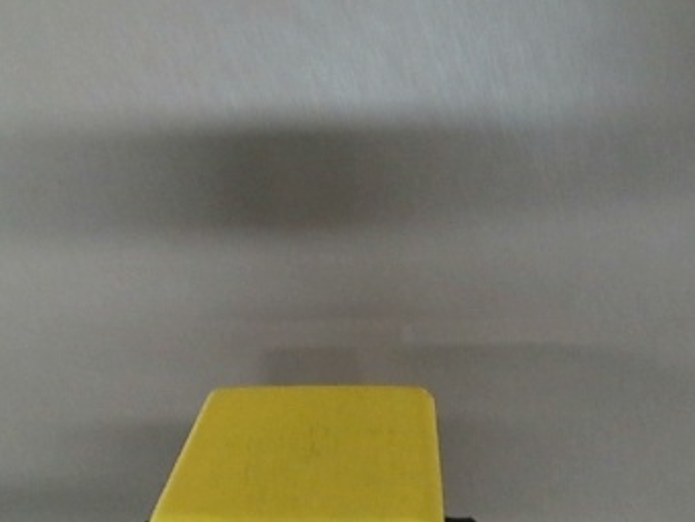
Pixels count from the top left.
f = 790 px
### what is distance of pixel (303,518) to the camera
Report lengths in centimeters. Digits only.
13.1

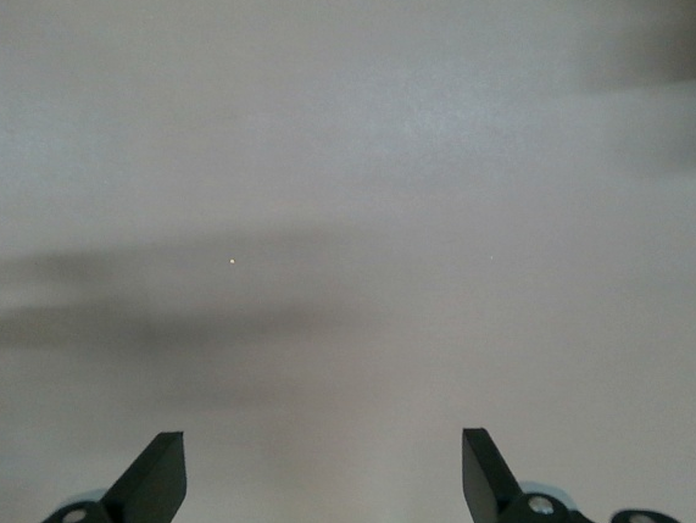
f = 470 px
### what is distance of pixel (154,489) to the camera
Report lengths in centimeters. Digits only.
12.8

